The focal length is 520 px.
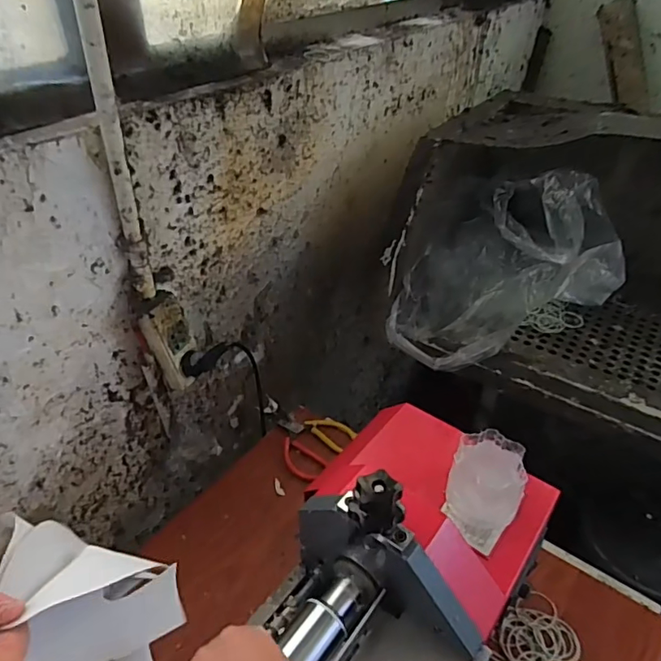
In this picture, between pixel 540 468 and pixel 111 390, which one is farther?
pixel 540 468

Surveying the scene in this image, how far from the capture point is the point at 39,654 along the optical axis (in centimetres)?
34.2

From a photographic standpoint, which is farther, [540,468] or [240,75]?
[540,468]

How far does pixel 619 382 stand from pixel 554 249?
9.59 inches

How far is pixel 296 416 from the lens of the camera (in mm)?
929

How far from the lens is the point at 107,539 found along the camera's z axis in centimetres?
83.3

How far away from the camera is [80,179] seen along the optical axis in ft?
1.87

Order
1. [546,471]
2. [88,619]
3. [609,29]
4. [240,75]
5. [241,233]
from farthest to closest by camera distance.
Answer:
[609,29] > [546,471] > [241,233] > [240,75] > [88,619]

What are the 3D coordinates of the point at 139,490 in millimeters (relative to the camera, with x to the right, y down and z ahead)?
(-310, 258, 850)

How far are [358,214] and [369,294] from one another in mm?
229

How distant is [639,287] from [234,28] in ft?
3.08

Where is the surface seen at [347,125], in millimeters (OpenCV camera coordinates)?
(30, -372, 952)

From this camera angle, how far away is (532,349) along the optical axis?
0.94m

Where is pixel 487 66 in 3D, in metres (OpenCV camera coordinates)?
(0.418, -0.702, 1.395)

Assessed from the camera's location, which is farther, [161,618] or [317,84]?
[317,84]

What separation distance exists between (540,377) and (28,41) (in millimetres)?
837

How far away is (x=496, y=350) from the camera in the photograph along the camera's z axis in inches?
35.46

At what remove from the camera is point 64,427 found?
2.238 feet

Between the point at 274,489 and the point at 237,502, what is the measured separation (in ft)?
0.19

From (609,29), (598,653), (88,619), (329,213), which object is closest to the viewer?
(88,619)

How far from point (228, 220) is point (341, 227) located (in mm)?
345

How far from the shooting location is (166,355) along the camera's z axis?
707mm

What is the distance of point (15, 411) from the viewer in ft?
2.02
